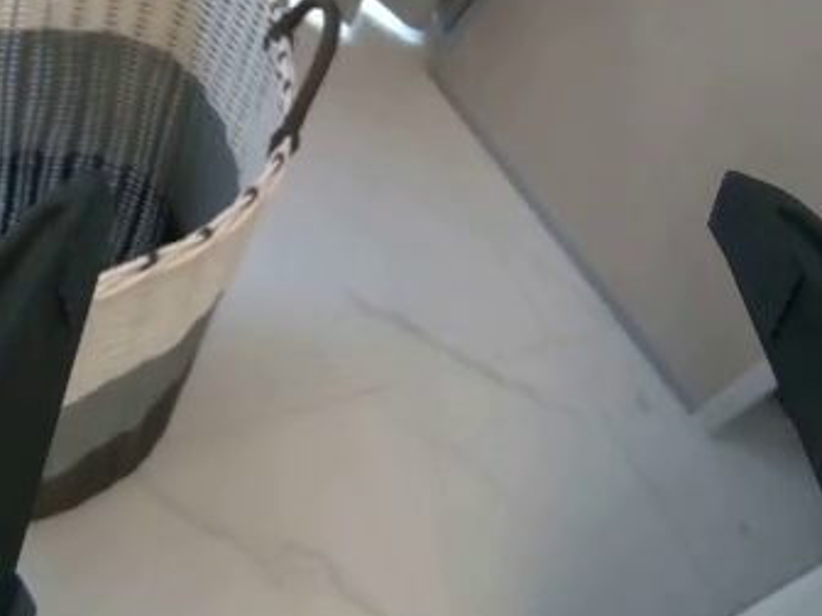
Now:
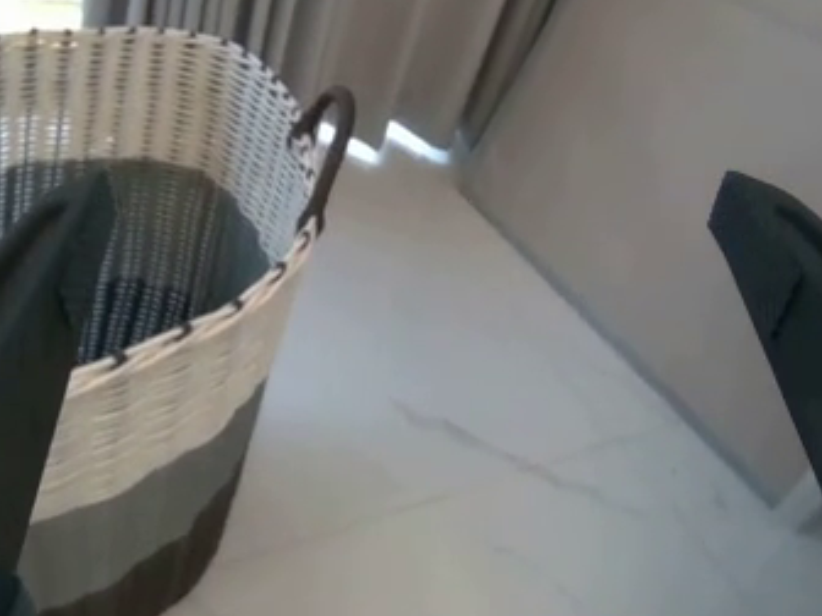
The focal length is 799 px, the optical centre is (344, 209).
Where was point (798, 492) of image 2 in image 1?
[719, 399]
